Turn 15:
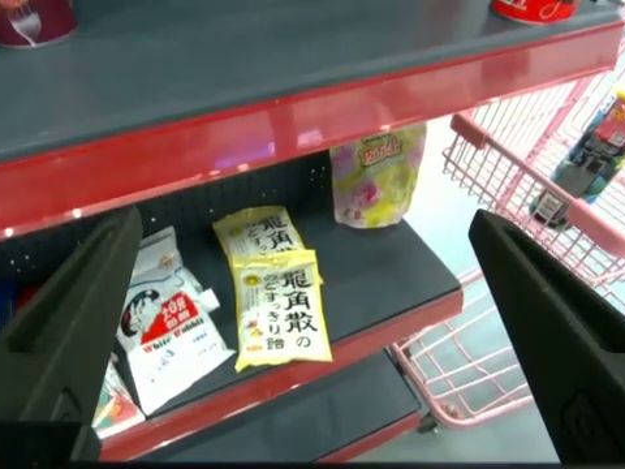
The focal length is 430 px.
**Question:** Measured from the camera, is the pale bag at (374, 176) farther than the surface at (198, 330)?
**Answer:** yes

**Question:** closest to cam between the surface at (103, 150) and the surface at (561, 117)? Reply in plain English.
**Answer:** Of the surface at (103, 150) and the surface at (561, 117), the one in front from the camera's view is the surface at (103, 150).

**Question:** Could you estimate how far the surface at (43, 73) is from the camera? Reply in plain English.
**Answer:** The estimated depth of the surface at (43, 73) from the camera is 28.6 cm.

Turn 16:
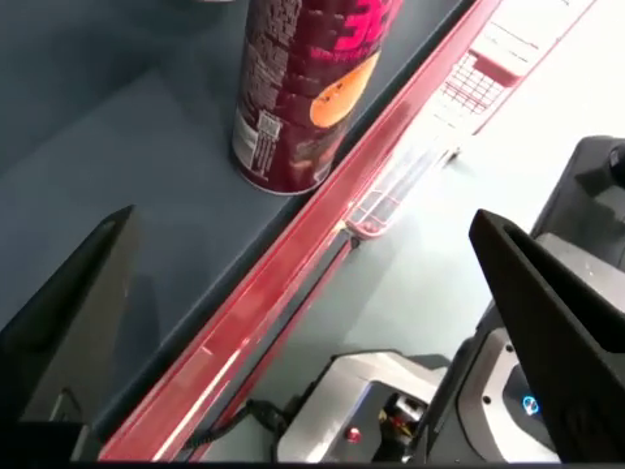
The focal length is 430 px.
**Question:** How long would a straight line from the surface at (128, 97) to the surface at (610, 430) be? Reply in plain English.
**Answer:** The actual distance between the surface at (128, 97) and the surface at (610, 430) is close to 28.8 cm.

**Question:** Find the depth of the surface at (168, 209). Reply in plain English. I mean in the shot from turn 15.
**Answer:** Seen from the camera, the surface at (168, 209) lies at a depth of 67.9 cm.

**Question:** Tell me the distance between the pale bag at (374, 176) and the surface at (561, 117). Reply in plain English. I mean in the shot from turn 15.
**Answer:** In the real scene, the pale bag at (374, 176) and the surface at (561, 117) are separated by 36.6 cm, point to point.

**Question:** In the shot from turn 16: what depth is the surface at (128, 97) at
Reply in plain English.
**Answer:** The surface at (128, 97) appears at a camera distance of 27.3 cm.

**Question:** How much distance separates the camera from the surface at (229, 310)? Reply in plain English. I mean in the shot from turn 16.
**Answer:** The surface at (229, 310) has a depth from the camera of 22.8 cm.

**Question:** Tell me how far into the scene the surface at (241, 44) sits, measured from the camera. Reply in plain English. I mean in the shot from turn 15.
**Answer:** As far as I can tell, the surface at (241, 44) is 31.8 cm from the camera.

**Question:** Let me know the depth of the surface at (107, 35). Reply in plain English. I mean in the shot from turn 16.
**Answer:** The surface at (107, 35) sits 29.3 cm from the camera.

